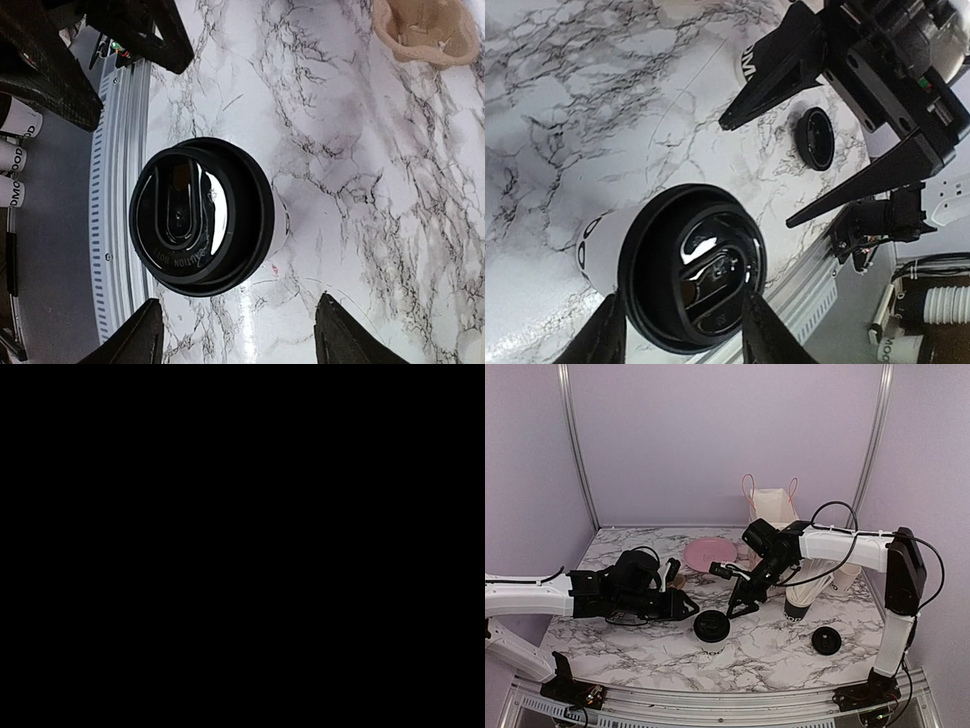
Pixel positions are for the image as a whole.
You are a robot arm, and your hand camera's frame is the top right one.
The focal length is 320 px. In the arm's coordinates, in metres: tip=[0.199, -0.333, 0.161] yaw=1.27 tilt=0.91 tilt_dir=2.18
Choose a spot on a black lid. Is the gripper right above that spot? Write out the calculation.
Black lid: pixel (694, 282)
Spot straight below the gripper: (624, 287)
Gap right in the image ≈ 0.030 m
Gap up in the image ≈ 0.000 m
Image right, in the arm's axes = (cos(yaw), sin(yaw)) = (cos(1.27), sin(1.27)) = (0.296, 0.955)
Image up, in the arm's axes = (-sin(yaw), cos(yaw)) = (-0.955, 0.296)
Move = gap right × image right + gap up × image up = 0.030 × (0.296, 0.955) + 0.000 × (-0.955, 0.296) = (0.009, 0.029) m
Target = tip + move = (0.199, -0.333) + (0.009, 0.029) = (0.208, -0.304) m
Length of the move = √(0.009² + 0.029²) = 0.030 m
Lined up (within 0.02 m)? 0.030 ≥ 0.02, so no
